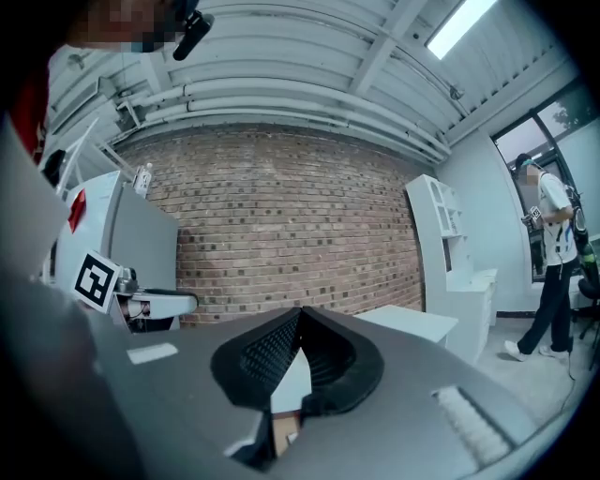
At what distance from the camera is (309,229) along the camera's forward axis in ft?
3.34

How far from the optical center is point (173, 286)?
2.160 ft

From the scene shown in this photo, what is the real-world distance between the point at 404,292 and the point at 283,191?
4.573ft

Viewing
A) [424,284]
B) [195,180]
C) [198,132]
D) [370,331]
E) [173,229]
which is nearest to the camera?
[370,331]

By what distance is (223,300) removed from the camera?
79.3 centimetres

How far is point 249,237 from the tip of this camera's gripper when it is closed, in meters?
0.88

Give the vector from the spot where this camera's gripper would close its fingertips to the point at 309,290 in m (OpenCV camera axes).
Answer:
(0.060, 0.299, 0.824)

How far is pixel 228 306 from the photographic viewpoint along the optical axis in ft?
2.60

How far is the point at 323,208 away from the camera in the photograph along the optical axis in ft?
3.53

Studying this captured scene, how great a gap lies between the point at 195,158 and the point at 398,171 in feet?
7.03

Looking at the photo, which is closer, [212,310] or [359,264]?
[212,310]

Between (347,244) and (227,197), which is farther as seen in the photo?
(347,244)

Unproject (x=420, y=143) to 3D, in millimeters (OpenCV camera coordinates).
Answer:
(1527, -1224, 1298)

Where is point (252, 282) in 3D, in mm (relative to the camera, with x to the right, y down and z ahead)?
(-318, 284, 860)

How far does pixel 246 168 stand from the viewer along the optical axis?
1.00m

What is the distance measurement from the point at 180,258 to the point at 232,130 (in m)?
1.19

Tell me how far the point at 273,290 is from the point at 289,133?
1382 millimetres

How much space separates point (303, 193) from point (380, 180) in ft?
2.87

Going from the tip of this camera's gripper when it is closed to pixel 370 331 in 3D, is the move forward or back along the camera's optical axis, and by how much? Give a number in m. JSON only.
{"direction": "back", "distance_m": 0.038}

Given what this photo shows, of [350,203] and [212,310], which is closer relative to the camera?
[212,310]

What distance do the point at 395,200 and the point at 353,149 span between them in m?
0.69

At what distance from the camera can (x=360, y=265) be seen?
1.05 m

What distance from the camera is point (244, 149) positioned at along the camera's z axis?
1.04 meters

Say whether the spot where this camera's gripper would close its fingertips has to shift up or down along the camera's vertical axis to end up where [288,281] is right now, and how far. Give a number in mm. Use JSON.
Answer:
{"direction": "down", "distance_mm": 234}

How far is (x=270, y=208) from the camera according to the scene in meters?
0.98

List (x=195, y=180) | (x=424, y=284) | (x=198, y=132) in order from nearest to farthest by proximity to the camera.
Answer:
(x=195, y=180) < (x=198, y=132) < (x=424, y=284)

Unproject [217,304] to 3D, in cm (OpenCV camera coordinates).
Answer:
(-54.3, 42.0, 77.7)
